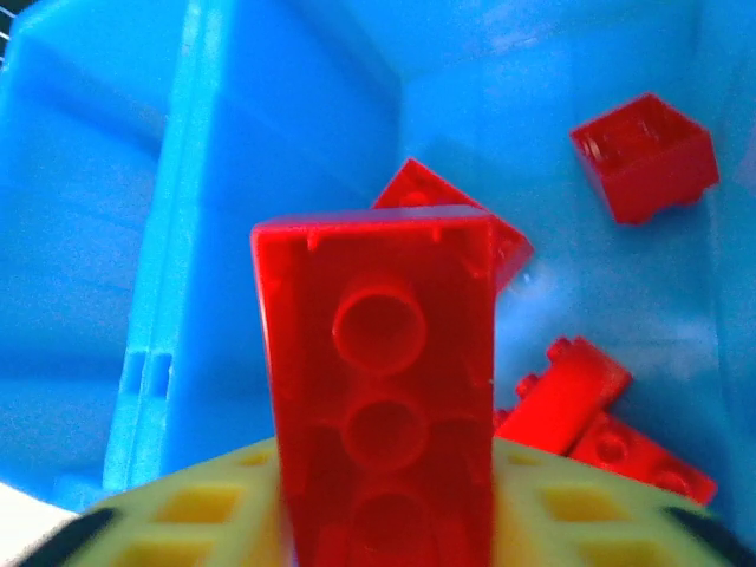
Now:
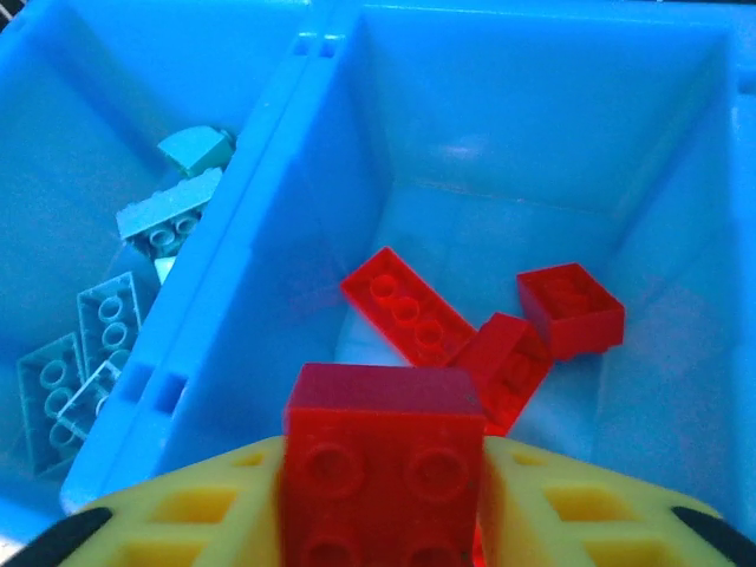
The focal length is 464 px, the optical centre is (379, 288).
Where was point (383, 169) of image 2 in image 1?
[380, 69]
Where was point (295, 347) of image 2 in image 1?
hidden
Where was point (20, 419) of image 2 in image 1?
hidden
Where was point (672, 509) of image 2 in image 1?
on the gripper
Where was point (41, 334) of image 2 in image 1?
hidden
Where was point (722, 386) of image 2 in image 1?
out of view
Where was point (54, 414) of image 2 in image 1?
hidden
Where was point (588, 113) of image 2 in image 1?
out of view
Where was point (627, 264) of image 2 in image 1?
[711, 66]
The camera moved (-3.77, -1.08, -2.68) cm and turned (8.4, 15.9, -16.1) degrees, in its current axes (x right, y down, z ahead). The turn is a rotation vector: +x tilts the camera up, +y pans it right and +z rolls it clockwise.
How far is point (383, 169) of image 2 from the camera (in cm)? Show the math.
Same point in image 1: (380, 69)
Lens distortion: small
With the camera's turn undone = (380, 69) rotated by (-8.4, -15.9, 16.1) degrees = (304, 134)
Parallax in x = 304 − 383 = -79 px
Pixels from centre = 304 − 379 = -75 px
Depth = (focal length × move right − pixels from centre × move ahead) ÷ parallax = (464 × (-3.77) − (-75) × (-2.68)) ÷ (-79) = (-1749.28 − 201) ÷ (-79) = -1950.28 ÷ (-79) = 24.7 cm
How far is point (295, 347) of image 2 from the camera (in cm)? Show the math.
Same point in image 1: hidden, so can't triangulate
Depth ≈ 18.5 cm
